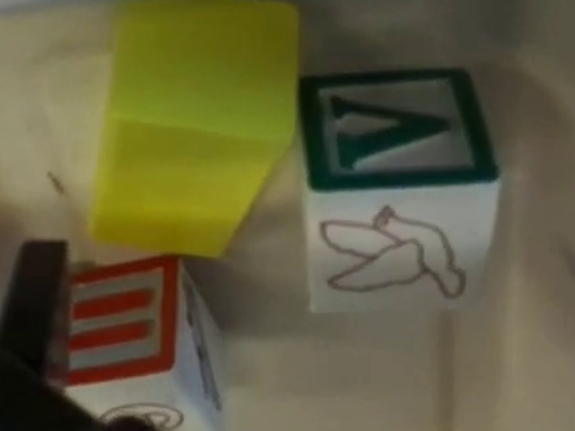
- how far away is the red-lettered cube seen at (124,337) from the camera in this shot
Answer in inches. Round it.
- 8 inches
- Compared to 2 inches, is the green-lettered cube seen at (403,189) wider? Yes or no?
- no
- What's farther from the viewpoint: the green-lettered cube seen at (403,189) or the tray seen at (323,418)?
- the tray
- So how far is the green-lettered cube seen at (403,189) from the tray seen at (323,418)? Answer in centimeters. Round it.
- 11 centimeters
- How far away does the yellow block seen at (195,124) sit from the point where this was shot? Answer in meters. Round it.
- 0.16 meters
